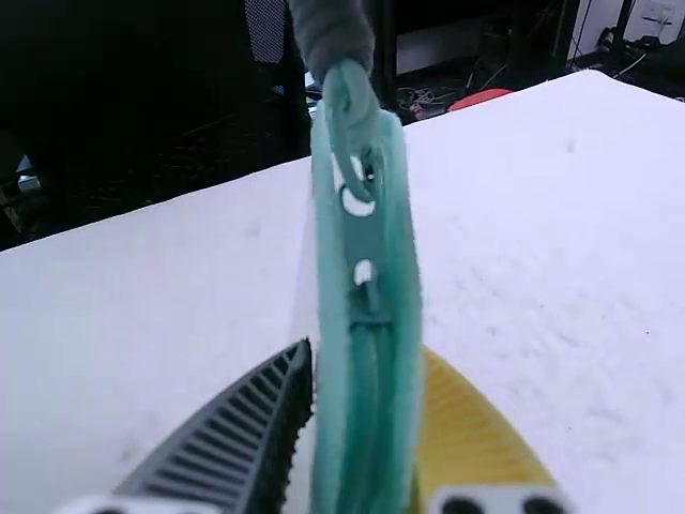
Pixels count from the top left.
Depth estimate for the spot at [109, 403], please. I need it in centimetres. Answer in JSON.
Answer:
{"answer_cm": 32.4}
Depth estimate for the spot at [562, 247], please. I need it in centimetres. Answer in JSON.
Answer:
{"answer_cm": 42.2}
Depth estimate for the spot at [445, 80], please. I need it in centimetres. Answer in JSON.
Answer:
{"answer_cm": 248.0}
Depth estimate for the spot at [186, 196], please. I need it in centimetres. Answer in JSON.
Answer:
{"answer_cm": 51.2}
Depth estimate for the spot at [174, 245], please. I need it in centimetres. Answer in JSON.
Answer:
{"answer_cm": 45.0}
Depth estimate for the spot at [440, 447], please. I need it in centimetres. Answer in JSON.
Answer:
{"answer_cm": 9.6}
